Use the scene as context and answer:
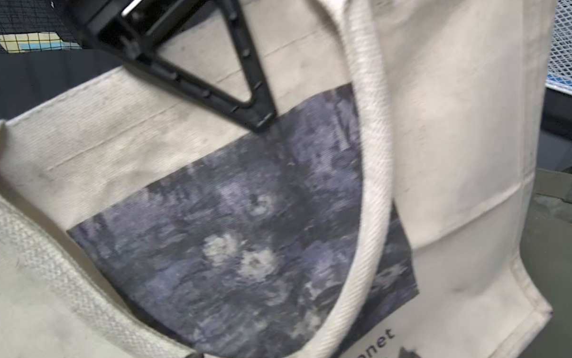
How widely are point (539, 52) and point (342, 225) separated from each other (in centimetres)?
16.0

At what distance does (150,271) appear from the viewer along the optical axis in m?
0.168

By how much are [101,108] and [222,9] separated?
0.070 meters

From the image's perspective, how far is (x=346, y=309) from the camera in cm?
17.4

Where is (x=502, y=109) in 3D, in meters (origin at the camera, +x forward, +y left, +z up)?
(0.198, -0.141, 0.041)

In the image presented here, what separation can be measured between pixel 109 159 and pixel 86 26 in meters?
0.054

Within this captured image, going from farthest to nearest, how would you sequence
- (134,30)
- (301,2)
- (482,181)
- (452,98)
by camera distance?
1. (482,181)
2. (452,98)
3. (301,2)
4. (134,30)

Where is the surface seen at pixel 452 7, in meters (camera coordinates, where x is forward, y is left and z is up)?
(0.172, -0.092, 0.088)

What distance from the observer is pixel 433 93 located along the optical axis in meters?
0.186

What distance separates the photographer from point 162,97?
0.161 metres

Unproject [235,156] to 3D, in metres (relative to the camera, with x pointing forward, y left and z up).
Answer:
(0.174, 0.026, 0.011)

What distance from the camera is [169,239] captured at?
6.65 inches

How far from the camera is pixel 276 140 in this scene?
0.178 meters

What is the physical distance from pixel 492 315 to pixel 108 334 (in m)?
0.277

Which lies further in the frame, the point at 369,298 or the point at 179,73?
the point at 369,298

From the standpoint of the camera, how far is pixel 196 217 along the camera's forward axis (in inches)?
6.74

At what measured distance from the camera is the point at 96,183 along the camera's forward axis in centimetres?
16.0

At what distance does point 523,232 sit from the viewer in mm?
284

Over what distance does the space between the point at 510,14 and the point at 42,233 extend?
0.264 m

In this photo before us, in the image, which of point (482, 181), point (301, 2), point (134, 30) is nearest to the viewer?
point (134, 30)

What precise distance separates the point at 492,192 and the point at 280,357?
17.7cm

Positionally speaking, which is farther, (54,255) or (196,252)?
(196,252)

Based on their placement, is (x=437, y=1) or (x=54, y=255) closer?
(x=54, y=255)
